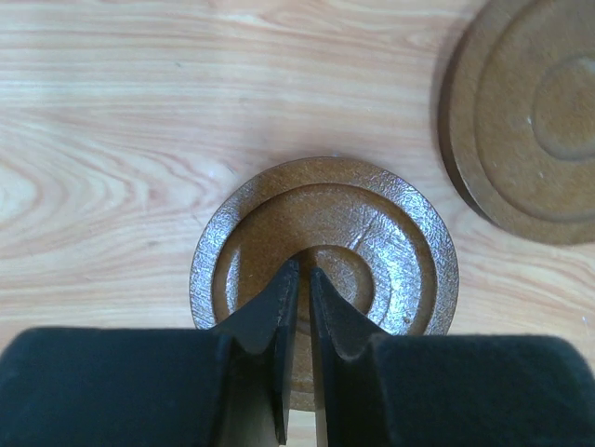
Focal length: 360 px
| estimated depth of point <99, 78> | 13.5 cm. |
| estimated depth of point <327, 434> | 7.1 cm. |
| estimated depth of point <278, 399> | 8.4 cm. |
| estimated depth of point <142, 297> | 15.5 cm. |
| estimated depth of point <536, 210> | 14.6 cm. |
